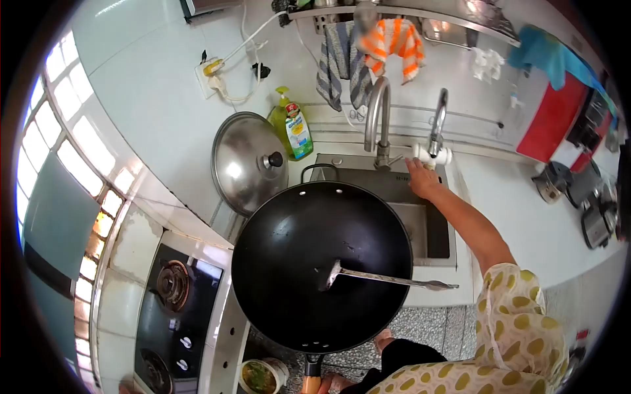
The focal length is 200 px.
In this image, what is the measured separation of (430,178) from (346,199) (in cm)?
21.1

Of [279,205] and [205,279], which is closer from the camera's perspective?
[279,205]

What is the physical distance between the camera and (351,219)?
44.3cm

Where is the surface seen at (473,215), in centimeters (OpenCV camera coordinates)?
(27.8, 4.5, 30.9)

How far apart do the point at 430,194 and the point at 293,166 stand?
522mm

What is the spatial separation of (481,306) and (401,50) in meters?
0.519

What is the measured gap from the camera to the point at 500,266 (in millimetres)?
198

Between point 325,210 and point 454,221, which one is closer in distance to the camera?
point 454,221

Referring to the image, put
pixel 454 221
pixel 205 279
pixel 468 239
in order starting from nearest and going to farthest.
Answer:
pixel 468 239 < pixel 454 221 < pixel 205 279

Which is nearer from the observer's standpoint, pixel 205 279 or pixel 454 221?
pixel 454 221

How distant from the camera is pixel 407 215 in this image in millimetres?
816

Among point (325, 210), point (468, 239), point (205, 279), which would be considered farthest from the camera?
point (205, 279)

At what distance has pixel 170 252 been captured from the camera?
95.9cm

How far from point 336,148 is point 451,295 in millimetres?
672

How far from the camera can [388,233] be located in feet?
1.295

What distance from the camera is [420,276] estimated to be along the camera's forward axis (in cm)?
48.5

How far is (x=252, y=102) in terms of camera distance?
0.589m

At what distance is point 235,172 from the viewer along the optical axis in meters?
0.497

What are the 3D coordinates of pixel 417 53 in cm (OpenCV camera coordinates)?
(19.5, -29.8, 32.9)

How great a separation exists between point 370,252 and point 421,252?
1.532 ft

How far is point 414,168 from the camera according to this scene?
485mm

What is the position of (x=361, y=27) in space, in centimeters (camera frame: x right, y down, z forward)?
(7.8, -37.4, 34.5)

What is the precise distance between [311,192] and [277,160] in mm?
145
